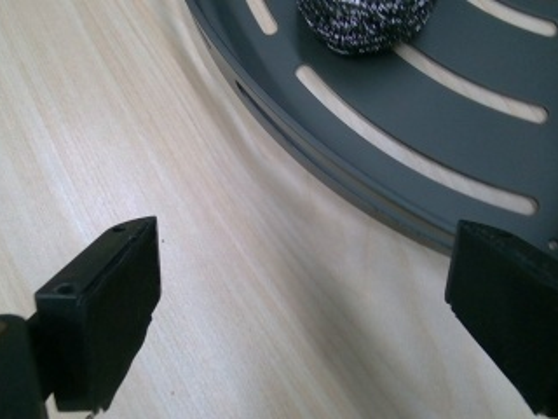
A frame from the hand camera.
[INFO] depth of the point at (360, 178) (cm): 12.9
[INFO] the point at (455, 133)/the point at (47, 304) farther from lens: point at (455, 133)
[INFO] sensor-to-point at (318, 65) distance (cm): 17.4
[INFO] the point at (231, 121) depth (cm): 17.4
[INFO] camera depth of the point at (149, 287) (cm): 8.7
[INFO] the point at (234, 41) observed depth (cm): 17.7
